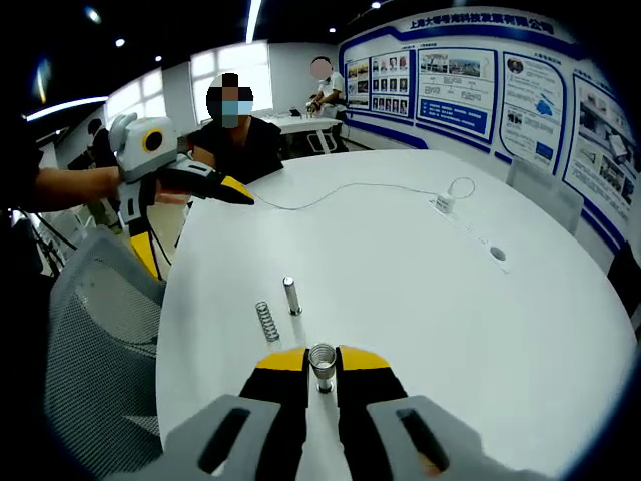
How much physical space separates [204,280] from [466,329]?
0.385m

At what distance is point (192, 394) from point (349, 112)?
15.720ft

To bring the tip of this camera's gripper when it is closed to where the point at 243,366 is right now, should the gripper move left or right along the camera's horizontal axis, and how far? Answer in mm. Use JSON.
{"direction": "left", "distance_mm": 93}

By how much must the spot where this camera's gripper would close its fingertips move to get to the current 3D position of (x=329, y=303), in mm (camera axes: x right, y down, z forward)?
(2, 8, 138)

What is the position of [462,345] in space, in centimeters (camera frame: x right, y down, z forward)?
(16.8, 11.8, 19.7)

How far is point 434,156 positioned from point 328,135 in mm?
1688

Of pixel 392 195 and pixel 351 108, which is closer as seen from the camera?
pixel 392 195

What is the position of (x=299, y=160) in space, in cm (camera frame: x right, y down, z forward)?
(-9.0, -32.6, 74.1)

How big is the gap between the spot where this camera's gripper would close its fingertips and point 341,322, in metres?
0.119

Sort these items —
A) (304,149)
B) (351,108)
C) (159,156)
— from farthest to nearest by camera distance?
(351,108) > (304,149) > (159,156)

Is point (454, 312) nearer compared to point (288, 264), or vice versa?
point (454, 312)

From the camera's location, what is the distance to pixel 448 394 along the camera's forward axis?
0.506ft

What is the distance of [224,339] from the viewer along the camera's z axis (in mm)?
220

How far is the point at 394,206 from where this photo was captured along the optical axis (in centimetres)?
45.0

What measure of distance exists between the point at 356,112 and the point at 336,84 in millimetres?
1736

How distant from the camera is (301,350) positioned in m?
0.100

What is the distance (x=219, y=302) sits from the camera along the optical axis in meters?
0.264

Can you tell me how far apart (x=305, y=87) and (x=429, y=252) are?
15.376 feet

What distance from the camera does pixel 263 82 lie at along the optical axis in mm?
3193

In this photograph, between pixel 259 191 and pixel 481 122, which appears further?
pixel 481 122

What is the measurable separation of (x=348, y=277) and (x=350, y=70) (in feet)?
15.108

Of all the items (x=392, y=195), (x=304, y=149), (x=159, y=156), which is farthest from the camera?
(x=304, y=149)

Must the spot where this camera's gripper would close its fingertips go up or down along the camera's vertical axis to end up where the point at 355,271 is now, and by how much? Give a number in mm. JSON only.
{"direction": "up", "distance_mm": 28}

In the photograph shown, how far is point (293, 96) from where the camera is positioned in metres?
3.574

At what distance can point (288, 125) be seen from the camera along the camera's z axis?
1.837 m

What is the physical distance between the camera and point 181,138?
2.924 m

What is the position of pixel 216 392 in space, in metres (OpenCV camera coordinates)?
(-0.116, 0.155, 0.167)
